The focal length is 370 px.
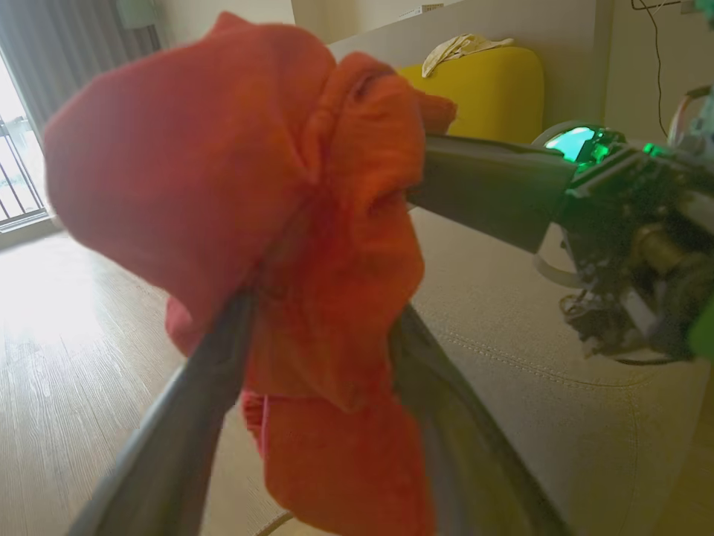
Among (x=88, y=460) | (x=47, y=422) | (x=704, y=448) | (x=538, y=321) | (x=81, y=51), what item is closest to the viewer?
(x=538, y=321)

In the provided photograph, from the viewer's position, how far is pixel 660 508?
415mm

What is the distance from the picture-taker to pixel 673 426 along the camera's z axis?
0.378m

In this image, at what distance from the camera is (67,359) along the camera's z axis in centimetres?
114.3

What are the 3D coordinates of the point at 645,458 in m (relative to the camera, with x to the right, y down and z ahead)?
(0.280, 0.185, 0.369)

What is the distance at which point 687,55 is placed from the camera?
1.128m

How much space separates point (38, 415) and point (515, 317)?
1.205 meters

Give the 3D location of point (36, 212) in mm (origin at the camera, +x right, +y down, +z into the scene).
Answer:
(-2671, -459, 2773)

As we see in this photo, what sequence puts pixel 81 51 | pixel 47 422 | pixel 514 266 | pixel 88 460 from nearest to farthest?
pixel 514 266, pixel 88 460, pixel 47 422, pixel 81 51

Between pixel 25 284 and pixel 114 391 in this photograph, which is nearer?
pixel 114 391

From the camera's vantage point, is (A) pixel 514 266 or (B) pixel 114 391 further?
(B) pixel 114 391

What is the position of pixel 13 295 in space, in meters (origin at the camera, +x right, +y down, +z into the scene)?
(-1.775, 0.144, 1.713)

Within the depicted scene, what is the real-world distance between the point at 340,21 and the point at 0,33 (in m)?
2.516

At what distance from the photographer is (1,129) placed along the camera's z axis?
2.506 metres

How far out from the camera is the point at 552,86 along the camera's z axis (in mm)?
1332

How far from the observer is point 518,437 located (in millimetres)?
413

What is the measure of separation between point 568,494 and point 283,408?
42.4 cm

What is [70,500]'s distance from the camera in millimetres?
684

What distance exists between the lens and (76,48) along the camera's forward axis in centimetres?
267.1

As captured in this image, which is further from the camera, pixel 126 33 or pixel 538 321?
pixel 126 33

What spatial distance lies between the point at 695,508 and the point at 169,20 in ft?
13.326

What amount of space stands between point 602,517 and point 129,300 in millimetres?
1622

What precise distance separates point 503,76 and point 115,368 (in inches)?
61.60
